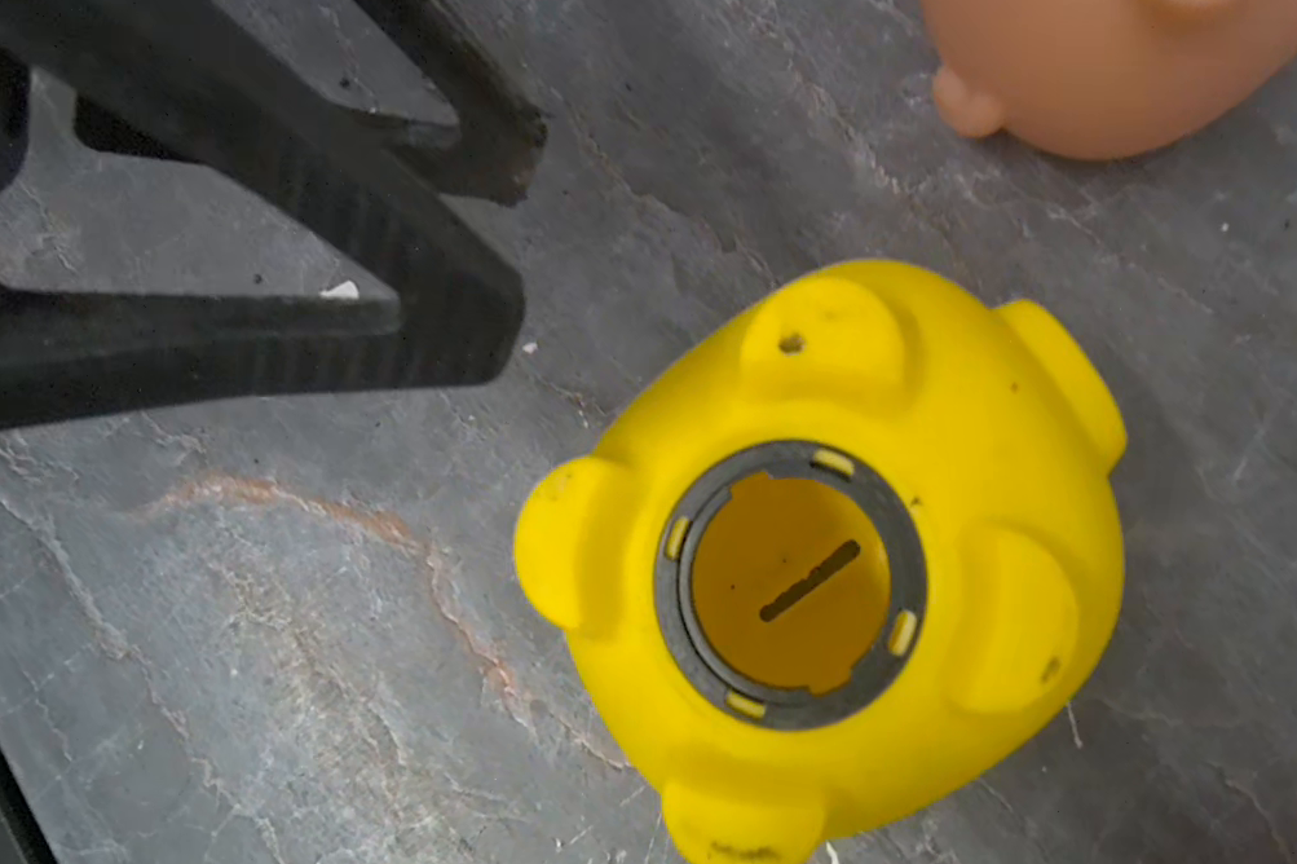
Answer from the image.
<question>How much jaw opening does the yellow piggy bank require (inches)? No need to be exact. Answer in JSON.</question>
<answer>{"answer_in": 4}</answer>
<question>Distance of the yellow piggy bank from the lens (inches)? No need to be exact. Answer in JSON.</question>
<answer>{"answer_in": 6}</answer>
